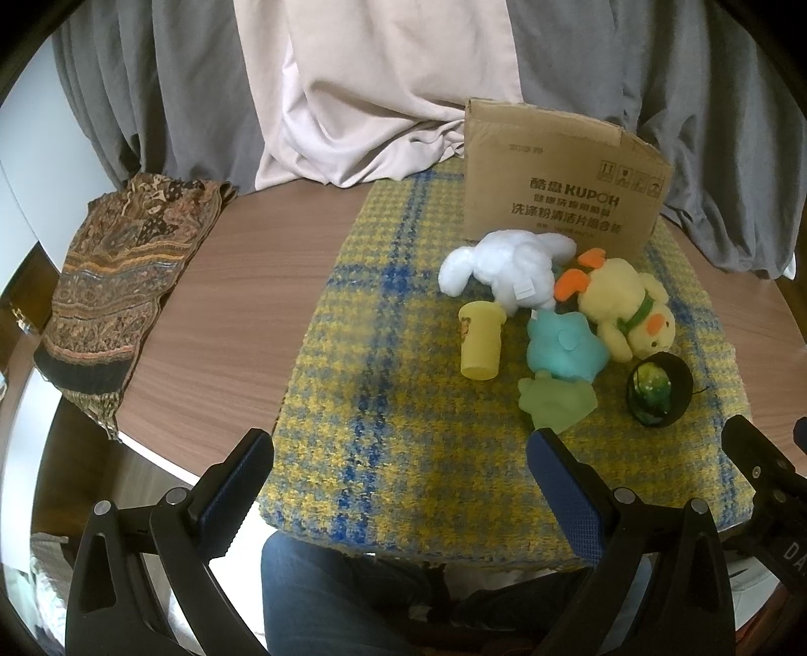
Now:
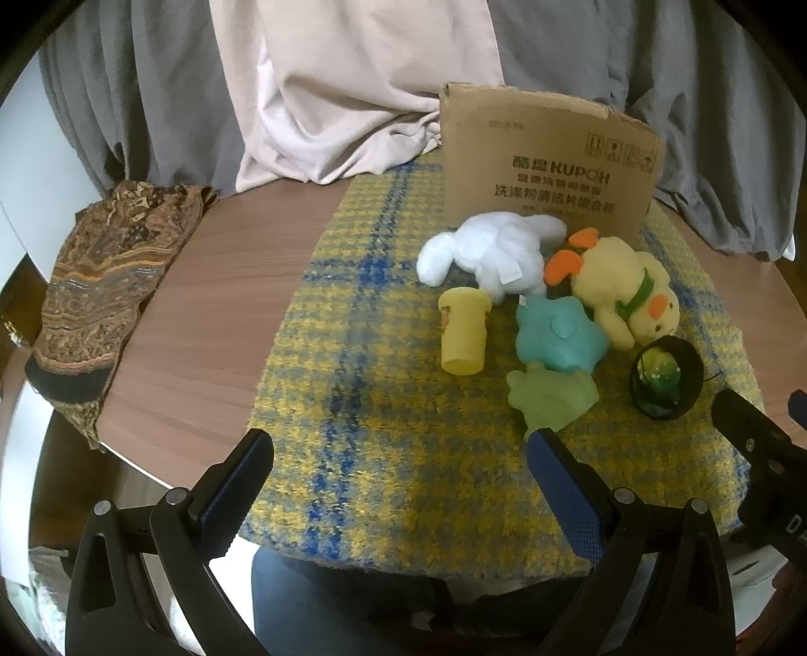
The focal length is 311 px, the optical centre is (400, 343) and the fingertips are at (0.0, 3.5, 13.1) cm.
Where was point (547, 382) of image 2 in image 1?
[552, 390]
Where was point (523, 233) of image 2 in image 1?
[537, 253]
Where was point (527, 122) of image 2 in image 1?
[546, 148]
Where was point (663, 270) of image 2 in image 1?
[662, 290]
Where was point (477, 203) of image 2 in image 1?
[494, 219]
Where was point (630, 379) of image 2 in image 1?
[627, 388]
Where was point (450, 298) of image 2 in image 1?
[470, 311]
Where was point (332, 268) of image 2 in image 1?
[357, 273]
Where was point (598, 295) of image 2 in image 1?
[602, 312]
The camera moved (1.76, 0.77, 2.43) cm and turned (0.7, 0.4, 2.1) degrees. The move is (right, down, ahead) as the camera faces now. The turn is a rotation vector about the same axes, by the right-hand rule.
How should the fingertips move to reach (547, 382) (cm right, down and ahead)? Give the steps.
Same point in image 1: (552, 390)
Lens distortion: small
Corrected for the turn = (552, 390) rotated by (-0.7, -0.4, -2.1) degrees = (551, 388)
Shift in y = 388 - 382 = 6 px, too small to triangulate
Depth ~ 17.7 cm
Right of the camera ~ 9.1 cm
Down from the camera ~ 2.5 cm
Offset = (right, down, depth) - fingertips = (9.1, 2.5, 17.7) - (0.0, 3.5, 13.1) = (9.1, -1.0, 4.6) cm
Between the fingers? no
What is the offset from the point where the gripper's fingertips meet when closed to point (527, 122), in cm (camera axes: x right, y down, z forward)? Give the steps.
Same point in image 1: (546, 148)
Lens distortion: too large to triangulate
Depth ~ 20.4 cm
Right of the camera ~ 11.1 cm
Down from the camera ~ -19.2 cm
Offset = (right, down, depth) - fingertips = (11.1, -19.2, 20.4) - (0.0, 3.5, 13.1) = (11.1, -22.7, 7.3) cm
Between the fingers? no
